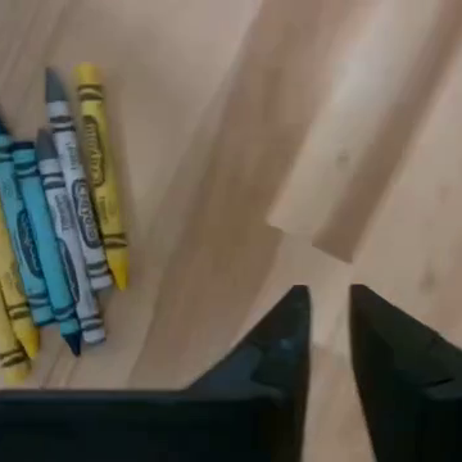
Input: how far left or right do the fingers have to go to be in line with the yellow wax crayon near column 13, row 358
I need it in centimetres. Use signs: + is right.
Output: -12.6
Input: Along the direction of approach, how far does the yellow wax crayon near column 13, row 358 lie ahead of the tips (centimetres)?
Output: 4.6
Input: What's the image-vertical offset of the yellow wax crayon near column 13, row 358 from the gripper's line in the wrist camera (centimetres)? Positive means down.
Output: 5.1
